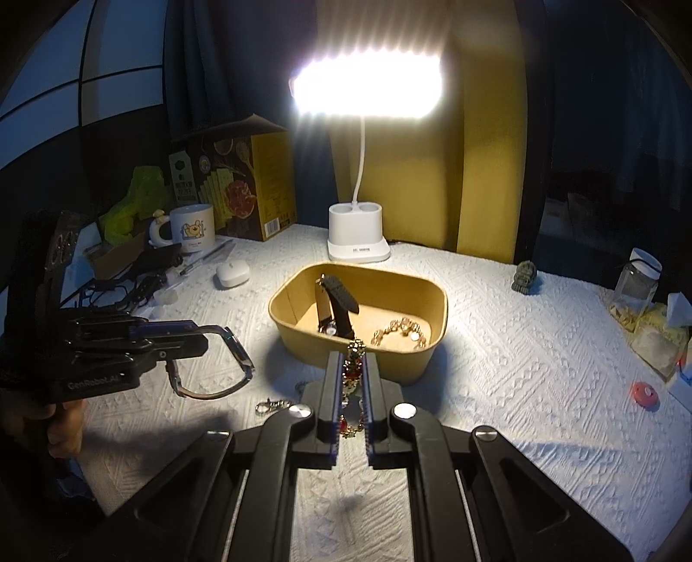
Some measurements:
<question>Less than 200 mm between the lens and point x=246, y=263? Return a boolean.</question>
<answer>false</answer>
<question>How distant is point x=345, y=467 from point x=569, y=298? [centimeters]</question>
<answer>About 39.7 cm.</answer>
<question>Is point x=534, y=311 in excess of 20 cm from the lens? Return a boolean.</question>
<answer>true</answer>
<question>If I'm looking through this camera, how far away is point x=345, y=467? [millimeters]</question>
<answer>167 mm, roughly.</answer>
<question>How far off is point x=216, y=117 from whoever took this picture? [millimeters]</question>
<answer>Roughly 499 mm.</answer>
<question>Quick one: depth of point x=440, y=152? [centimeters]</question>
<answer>The camera is 37.6 cm from point x=440, y=152.</answer>
